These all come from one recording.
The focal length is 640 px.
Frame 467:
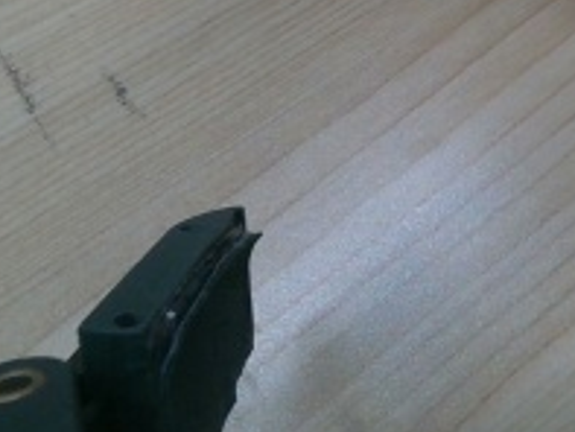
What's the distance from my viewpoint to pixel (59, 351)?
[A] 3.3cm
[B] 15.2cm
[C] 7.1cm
[B] 15.2cm
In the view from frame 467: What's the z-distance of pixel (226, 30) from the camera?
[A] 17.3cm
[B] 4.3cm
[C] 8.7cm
[A] 17.3cm
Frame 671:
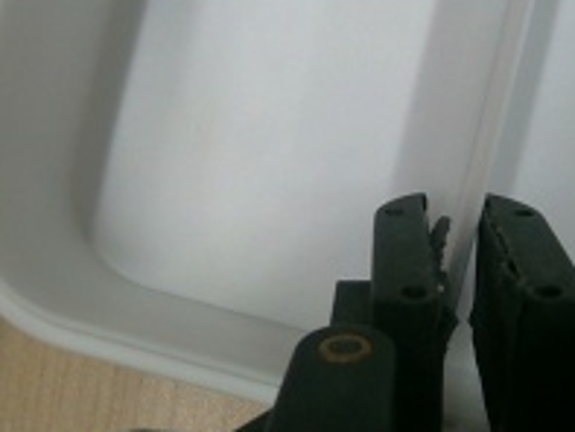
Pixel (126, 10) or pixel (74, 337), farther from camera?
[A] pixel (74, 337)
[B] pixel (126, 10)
[B] pixel (126, 10)
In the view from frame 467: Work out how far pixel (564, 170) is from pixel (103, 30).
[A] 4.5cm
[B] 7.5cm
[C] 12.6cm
[C] 12.6cm
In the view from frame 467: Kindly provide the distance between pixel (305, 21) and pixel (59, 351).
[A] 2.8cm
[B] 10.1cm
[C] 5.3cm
[B] 10.1cm
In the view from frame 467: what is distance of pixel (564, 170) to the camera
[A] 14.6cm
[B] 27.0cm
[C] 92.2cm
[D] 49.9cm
[A] 14.6cm
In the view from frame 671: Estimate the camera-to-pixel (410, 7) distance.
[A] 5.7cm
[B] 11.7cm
[B] 11.7cm
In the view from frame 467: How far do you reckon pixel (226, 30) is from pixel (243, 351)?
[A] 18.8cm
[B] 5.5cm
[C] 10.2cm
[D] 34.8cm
[C] 10.2cm
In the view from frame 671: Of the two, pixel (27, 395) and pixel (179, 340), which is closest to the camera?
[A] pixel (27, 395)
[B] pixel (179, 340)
[B] pixel (179, 340)
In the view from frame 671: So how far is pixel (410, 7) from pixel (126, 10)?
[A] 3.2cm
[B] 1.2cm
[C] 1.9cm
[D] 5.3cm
[D] 5.3cm
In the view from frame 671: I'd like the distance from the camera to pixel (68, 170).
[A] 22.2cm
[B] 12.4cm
[B] 12.4cm
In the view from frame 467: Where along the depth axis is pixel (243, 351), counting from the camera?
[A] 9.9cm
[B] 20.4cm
[A] 9.9cm
